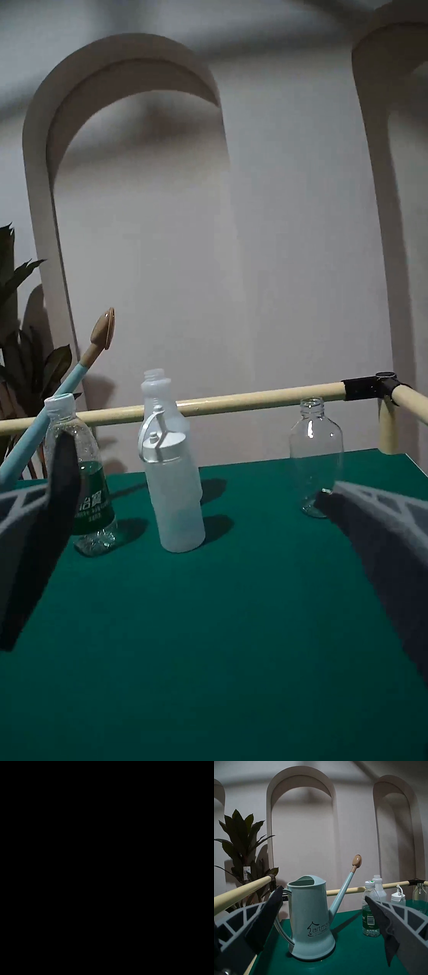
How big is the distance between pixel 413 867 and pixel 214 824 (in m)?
2.917

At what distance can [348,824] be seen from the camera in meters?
1.467

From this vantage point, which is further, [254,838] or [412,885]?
[254,838]

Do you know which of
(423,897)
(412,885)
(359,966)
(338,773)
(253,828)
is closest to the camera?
(359,966)

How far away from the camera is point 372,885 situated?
0.396m

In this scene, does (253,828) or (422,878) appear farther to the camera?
(422,878)

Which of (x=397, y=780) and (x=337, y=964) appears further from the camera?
(x=397, y=780)

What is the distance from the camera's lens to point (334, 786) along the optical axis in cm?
143.1

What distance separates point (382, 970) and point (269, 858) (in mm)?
1378

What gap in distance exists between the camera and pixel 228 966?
0.162 feet

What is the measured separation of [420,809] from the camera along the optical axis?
162.4 cm

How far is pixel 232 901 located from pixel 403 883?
73.7 cm

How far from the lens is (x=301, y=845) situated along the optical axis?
1.583 meters

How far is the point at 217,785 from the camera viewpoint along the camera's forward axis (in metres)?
1.388

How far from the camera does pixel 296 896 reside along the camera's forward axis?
0.324m

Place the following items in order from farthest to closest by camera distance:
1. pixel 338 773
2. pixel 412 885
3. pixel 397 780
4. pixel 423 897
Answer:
pixel 397 780 → pixel 338 773 → pixel 412 885 → pixel 423 897

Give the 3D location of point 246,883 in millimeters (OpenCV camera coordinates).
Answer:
(-724, 149, 1195)

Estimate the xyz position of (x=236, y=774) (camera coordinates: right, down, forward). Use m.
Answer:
(-1.022, -1.122, 1.261)

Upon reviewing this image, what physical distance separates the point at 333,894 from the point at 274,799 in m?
1.518

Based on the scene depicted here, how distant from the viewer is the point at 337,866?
5.201 ft

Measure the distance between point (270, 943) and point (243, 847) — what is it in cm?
98.4

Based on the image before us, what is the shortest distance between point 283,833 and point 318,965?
1.500m

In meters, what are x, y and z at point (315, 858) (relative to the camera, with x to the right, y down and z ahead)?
(-0.075, -0.116, 1.608)
